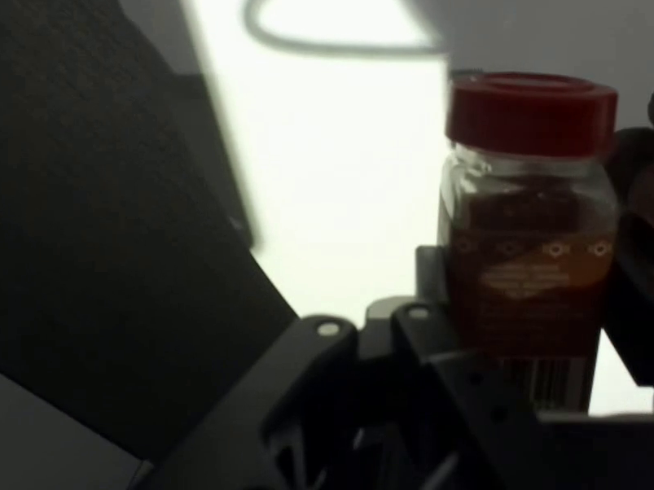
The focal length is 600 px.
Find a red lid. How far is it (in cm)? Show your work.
Location: (529, 114)
Edges: (449, 107), (614, 121)
Apparent size = sqrt((614 - 449)**2 + (121 - 107)**2) = 166 px
Physical size ~ 4.0 cm
Distance from the camera = focal length * physical size / apparent size = 600 * 4.0 / 166 = 14.5 cm
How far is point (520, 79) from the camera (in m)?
0.166
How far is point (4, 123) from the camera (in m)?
1.245
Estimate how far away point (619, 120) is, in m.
0.236
